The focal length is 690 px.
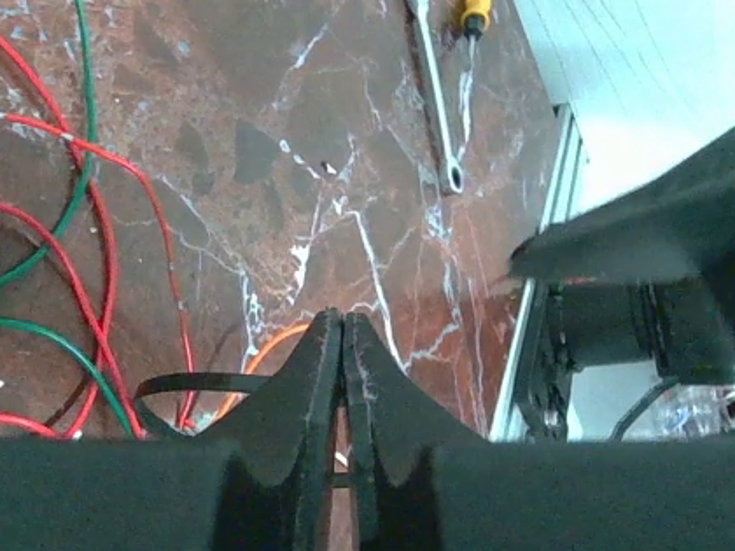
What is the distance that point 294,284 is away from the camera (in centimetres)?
26.1

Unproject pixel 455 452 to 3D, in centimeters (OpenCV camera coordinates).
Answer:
(0.5, 0.9, 3.6)

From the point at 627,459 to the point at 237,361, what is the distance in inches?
7.90

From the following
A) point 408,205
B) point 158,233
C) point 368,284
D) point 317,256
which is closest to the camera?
point 158,233

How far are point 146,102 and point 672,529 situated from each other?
206mm

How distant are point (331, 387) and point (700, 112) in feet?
2.376

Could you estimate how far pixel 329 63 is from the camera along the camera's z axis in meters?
0.311

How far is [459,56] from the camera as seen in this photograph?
461 mm

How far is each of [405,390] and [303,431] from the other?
0.89 inches

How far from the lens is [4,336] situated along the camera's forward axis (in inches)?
6.27

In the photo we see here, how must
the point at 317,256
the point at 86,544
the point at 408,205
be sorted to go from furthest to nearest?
the point at 408,205, the point at 317,256, the point at 86,544

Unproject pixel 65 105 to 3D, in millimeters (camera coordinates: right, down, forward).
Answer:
(-83, -47, 183)

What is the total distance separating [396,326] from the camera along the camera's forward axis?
323mm

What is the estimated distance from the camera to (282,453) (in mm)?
75

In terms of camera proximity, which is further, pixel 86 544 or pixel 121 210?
pixel 121 210

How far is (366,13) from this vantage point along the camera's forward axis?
0.351 meters

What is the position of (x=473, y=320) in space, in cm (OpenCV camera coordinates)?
(6.2, 2.6, 40.7)

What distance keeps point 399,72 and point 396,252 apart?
4.26 inches

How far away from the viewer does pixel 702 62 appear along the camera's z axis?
2.182ft

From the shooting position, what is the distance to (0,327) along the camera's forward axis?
0.522 feet

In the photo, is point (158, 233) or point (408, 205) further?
point (408, 205)

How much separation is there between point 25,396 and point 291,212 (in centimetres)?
12.9

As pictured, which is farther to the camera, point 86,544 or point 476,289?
point 476,289
